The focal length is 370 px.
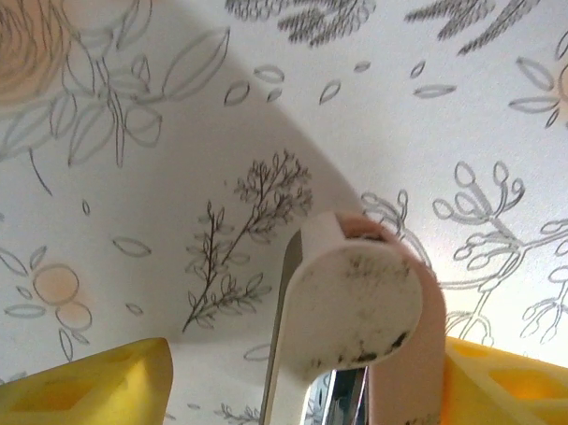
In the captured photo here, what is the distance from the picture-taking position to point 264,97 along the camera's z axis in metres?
0.085

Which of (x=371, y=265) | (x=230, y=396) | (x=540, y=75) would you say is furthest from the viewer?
(x=230, y=396)

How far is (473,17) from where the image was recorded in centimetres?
7.9

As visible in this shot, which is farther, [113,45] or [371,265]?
[113,45]

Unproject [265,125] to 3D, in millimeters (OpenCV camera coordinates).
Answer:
(-4, -20, 86)

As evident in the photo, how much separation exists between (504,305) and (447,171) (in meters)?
0.040

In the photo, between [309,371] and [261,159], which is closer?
[309,371]

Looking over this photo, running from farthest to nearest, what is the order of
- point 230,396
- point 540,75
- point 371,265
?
point 230,396
point 540,75
point 371,265

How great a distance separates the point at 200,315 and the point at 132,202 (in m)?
0.035

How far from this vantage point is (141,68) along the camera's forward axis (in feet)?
0.276

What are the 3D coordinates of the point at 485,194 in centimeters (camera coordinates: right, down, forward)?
(4.9, -0.4, 8.8)

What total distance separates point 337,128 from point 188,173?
0.122 ft

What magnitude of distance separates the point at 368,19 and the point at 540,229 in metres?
0.066

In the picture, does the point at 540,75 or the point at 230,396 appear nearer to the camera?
the point at 540,75

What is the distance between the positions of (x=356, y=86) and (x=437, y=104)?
0.75 inches

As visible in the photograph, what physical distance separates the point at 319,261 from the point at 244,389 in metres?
0.063

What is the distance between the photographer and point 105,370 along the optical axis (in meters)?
0.073

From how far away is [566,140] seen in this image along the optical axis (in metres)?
0.084

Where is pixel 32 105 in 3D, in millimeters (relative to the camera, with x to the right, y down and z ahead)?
(-60, -26, 87)

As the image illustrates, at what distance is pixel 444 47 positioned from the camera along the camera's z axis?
8.0 cm

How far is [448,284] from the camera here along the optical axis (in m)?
0.093

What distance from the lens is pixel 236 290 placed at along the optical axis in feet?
0.315

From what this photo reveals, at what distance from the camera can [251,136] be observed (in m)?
0.087
